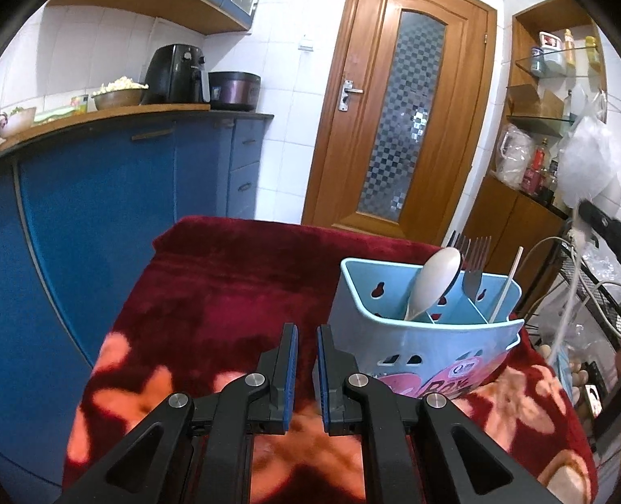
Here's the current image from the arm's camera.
[request] Please give distance of the spoon seen at (432, 281) from the red-covered desk seen at (233, 281).
[reply] About 21.7 cm.
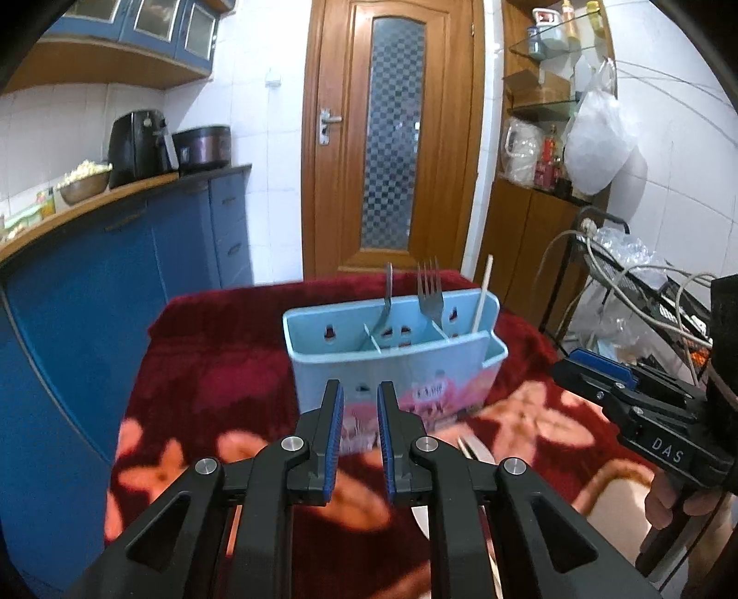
[request] Please give distance of the pale chopstick seen at (483, 295) from the wooden door seen at (392, 138).
[reply] About 122.0 cm.
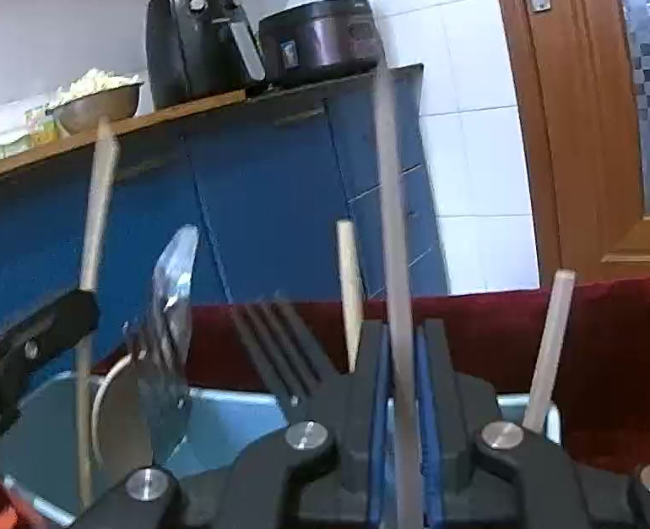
[request] Please give distance of the point at (202, 3) from the point at (585, 65).
[reply] About 90.3 cm.
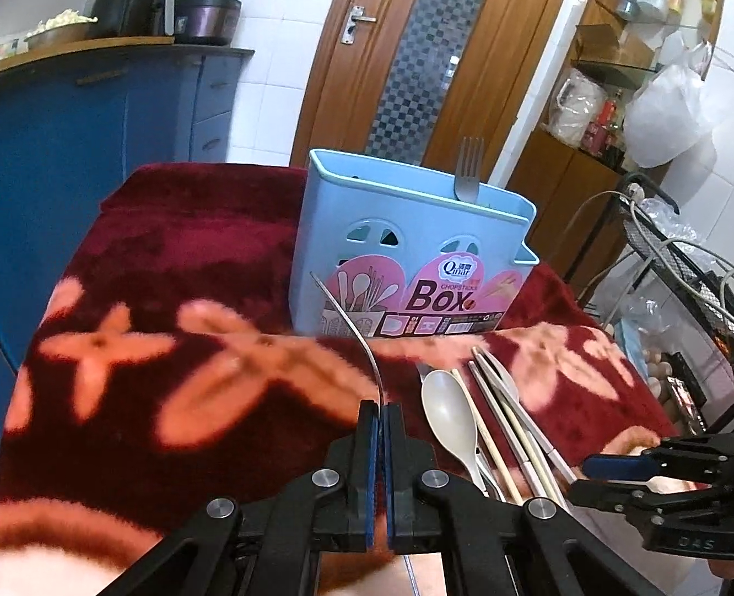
[request] Please give distance of the point at (401, 584) from the point at (453, 66).
[reply] About 151.8 cm.
